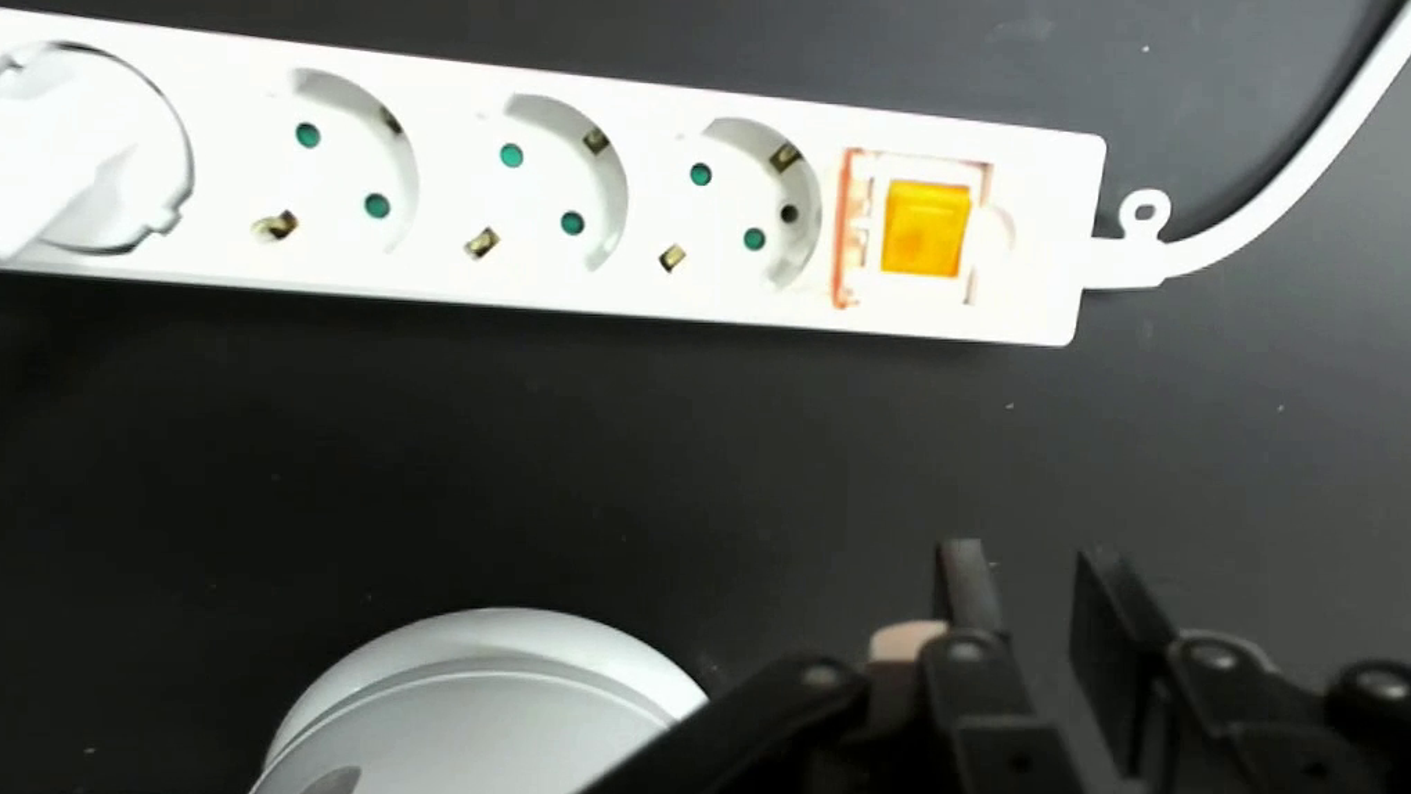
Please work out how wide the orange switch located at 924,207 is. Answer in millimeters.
19 millimeters
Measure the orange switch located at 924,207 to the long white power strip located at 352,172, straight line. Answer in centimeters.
12.5 centimeters
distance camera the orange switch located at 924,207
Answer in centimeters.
23.6 centimeters
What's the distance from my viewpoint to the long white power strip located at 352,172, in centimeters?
21.9 centimeters
